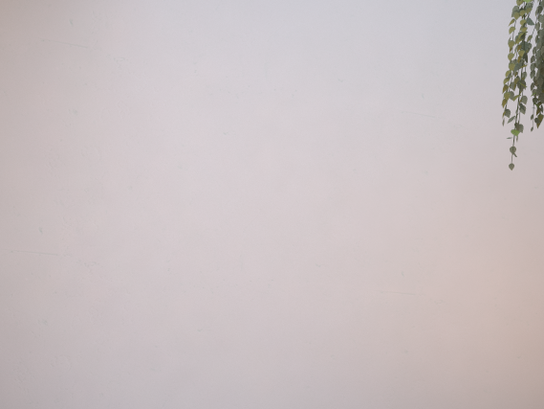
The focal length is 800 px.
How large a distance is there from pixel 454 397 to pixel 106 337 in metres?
1.60

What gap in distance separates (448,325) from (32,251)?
1838 millimetres

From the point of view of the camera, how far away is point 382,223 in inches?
152

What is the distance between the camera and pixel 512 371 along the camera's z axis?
12.6 feet

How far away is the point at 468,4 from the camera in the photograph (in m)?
4.06

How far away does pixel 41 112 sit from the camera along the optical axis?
3.72 metres

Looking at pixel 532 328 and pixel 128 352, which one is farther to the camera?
pixel 532 328

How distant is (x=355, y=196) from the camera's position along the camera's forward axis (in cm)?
385

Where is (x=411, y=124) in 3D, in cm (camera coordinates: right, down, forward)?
(66, -40, 394)

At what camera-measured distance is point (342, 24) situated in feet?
13.0

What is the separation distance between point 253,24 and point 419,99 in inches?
32.8

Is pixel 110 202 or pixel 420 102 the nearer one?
pixel 110 202

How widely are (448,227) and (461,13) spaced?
108 centimetres

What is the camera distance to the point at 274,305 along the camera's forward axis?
3.73 metres

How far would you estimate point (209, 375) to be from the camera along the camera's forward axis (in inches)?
144

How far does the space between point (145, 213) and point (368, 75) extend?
1193 mm

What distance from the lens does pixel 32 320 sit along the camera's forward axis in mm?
3597

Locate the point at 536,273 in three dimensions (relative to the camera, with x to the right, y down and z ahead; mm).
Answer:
(1332, 338, 3931)

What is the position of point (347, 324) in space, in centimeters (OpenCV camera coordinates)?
(35, 55, 377)

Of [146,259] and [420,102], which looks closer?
[146,259]

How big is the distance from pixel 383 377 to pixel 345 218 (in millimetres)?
776
